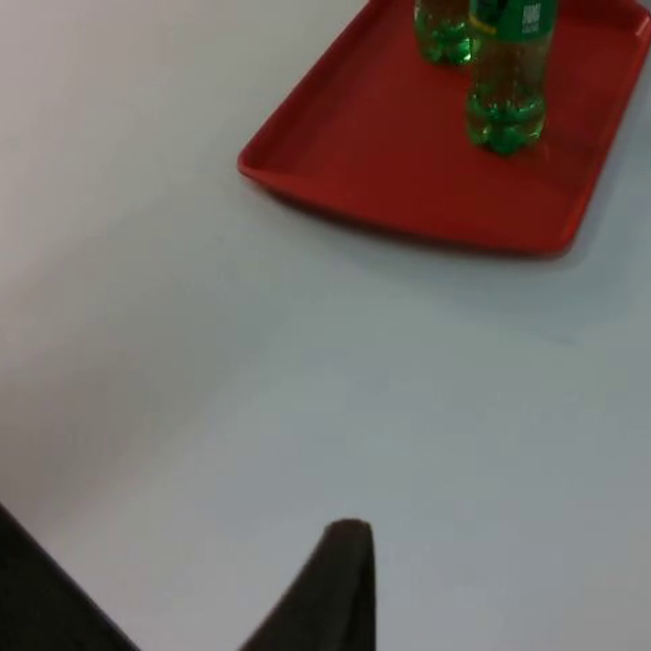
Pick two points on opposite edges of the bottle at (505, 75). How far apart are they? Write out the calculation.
Real size: about 5.2 cm
Edges: (472, 75), (544, 77)
Size in pixels = sqrt((544 - 472)^2 + (77 - 75)^2) = 72 px
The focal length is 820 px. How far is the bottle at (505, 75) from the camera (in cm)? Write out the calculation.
Depth = focal length * real size / size in pixels = 820 * 5.2 / 72 = 59.2 cm
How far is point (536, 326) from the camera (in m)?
0.530
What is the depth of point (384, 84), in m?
0.706
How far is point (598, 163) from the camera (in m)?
0.624
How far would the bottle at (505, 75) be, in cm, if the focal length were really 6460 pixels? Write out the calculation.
Depth = focal length * real size / size in pixels = 6460 * 5.2 / 72 = 466.6 cm
